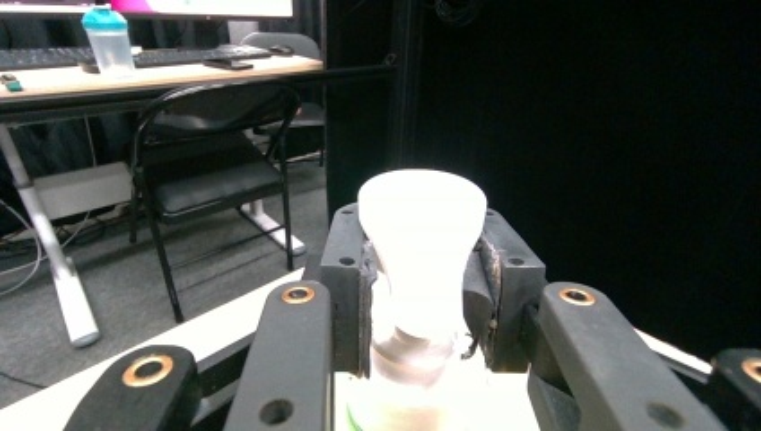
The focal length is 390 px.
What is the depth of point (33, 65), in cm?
103.3
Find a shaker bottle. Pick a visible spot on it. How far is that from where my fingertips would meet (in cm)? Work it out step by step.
Where the fingertips would meet: at (413, 241), depth ≈ 11.4 cm
Shaker bottle: at (104, 22), depth ≈ 90.6 cm
Ahead = object depth - fingertip depth = 90.6 - 11.4 = 79.2 cm
Right of the fingertips ≈ -65.6 cm
Down from the fingertips ≈ -46.1 cm
Straight-line distance = √(ahead² + right² + down²) = √(79.2² + (-65.6)² + (-46.1)²) = 112.7 cm
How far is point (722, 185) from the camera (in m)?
0.927
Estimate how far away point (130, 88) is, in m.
0.869
